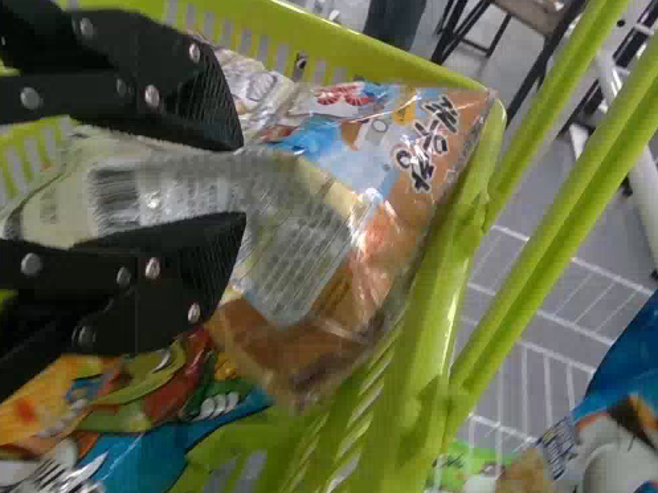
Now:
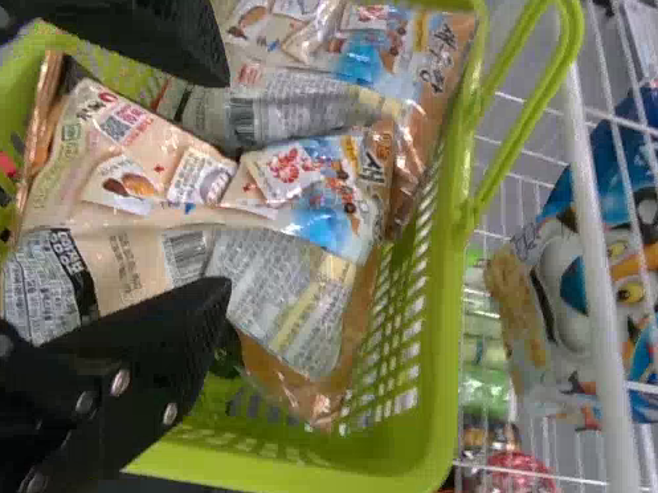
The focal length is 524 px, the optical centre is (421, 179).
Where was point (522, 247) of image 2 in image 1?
[554, 455]
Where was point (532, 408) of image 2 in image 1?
out of view
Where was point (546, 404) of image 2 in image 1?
out of view
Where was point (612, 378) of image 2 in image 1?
out of view
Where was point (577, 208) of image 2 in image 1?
out of view
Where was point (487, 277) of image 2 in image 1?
out of view
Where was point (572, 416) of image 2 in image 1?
out of view
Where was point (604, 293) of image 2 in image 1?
out of view
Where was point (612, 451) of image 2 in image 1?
out of view
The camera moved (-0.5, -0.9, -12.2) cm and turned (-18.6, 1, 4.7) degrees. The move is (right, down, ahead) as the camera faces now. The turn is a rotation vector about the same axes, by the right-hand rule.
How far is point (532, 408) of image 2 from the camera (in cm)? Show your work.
Same point in image 1: out of view, so can't triangulate
Estimated depth ≈ 47.6 cm
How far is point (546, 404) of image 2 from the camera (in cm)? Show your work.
Same point in image 1: out of view, so can't triangulate
Estimated depth ≈ 46.0 cm
